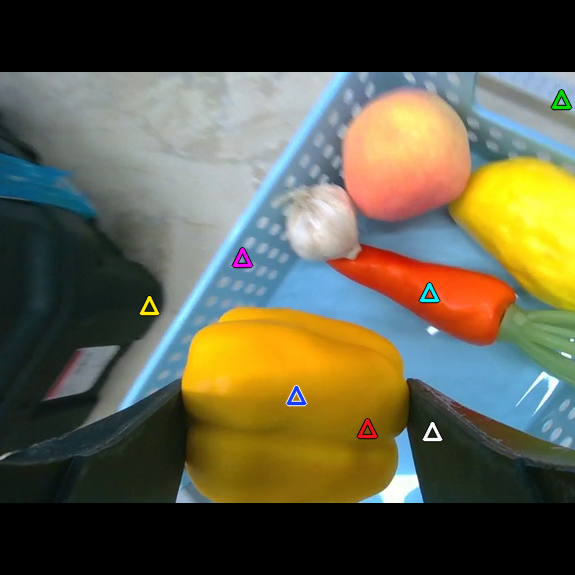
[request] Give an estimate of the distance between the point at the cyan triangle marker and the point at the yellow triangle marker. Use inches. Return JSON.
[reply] {"value_in": 8.9}
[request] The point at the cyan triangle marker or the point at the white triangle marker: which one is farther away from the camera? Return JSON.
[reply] {"value": "point at the cyan triangle marker"}
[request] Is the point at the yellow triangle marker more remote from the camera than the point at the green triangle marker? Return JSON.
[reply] {"value": true}
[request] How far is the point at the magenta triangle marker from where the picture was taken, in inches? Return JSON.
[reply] {"value_in": 9.7}
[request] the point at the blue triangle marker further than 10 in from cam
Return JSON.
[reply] {"value": false}
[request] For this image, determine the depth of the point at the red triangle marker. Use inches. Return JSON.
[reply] {"value_in": 5.1}
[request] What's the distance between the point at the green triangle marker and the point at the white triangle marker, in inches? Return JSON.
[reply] {"value_in": 6.4}
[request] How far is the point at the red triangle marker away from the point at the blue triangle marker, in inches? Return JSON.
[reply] {"value_in": 1.1}
